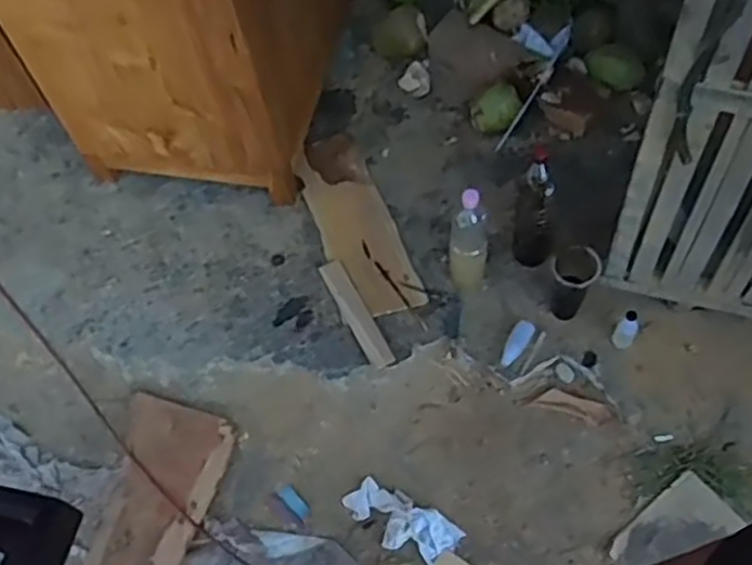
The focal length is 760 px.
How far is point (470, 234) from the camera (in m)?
1.532
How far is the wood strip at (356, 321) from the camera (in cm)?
164.3
